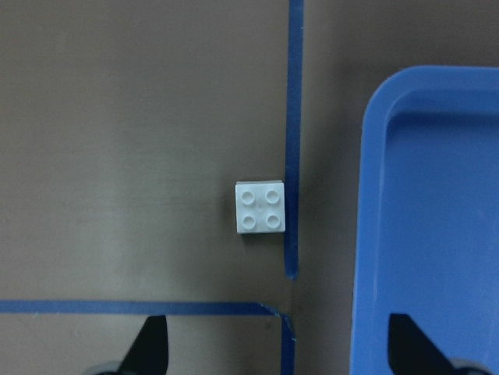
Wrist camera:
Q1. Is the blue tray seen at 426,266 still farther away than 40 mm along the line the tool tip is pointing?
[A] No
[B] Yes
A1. B

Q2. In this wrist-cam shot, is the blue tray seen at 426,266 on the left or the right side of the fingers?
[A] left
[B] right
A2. B

